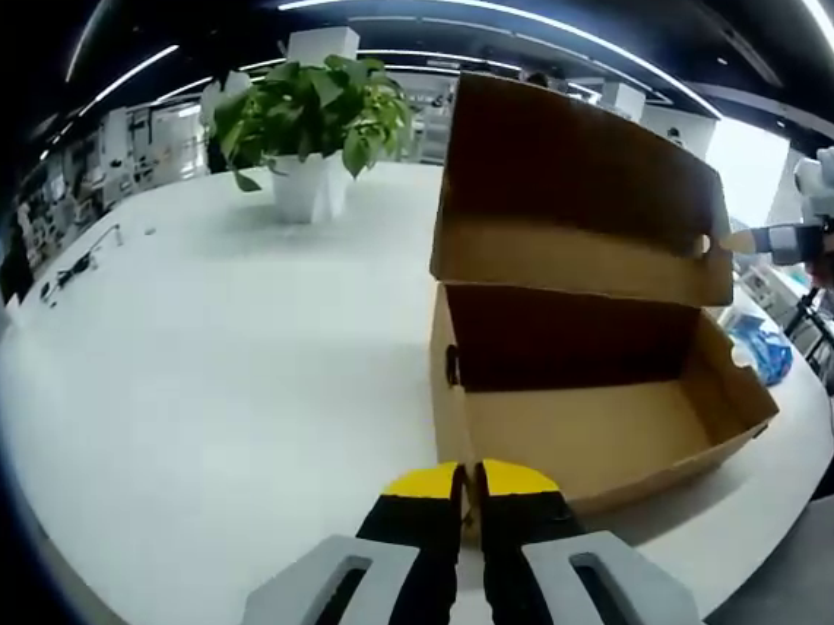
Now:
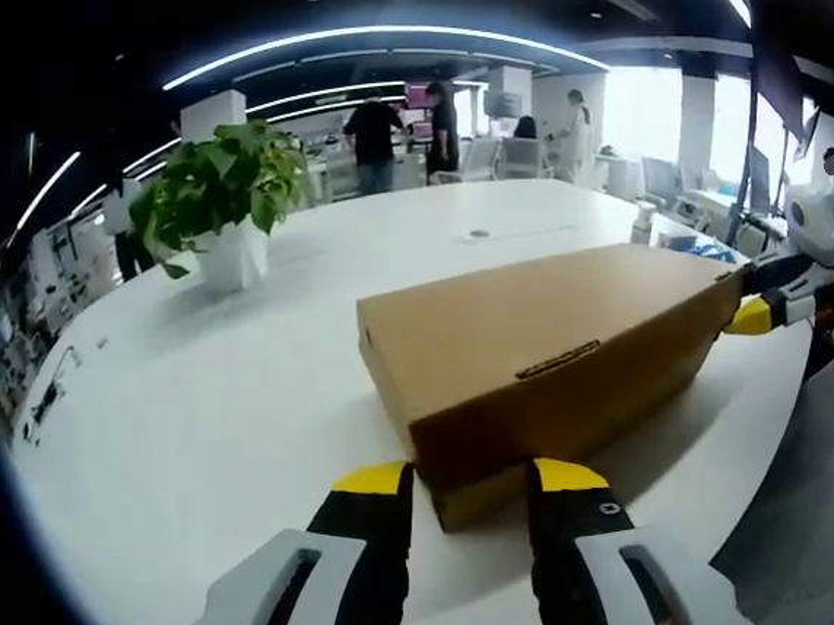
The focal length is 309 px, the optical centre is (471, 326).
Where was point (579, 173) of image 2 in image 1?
hidden
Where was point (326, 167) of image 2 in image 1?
[423, 127]
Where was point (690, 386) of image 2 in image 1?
[713, 471]
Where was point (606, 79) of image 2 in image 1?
[716, 127]
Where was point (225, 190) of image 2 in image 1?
[321, 120]
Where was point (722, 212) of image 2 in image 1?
[789, 299]
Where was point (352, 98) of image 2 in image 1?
[465, 69]
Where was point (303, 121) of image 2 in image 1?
[410, 77]
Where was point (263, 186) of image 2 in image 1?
[361, 127]
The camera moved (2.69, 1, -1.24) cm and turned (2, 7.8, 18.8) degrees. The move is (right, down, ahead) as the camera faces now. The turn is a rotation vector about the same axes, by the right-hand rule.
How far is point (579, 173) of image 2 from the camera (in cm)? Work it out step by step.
Same point in image 1: hidden, so can't triangulate
Depth by eye: about 333.7 cm
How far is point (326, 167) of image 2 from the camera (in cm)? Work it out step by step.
Same point in image 1: (423, 127)
Lens distortion: too large to triangulate
Depth by eye: about 249.6 cm
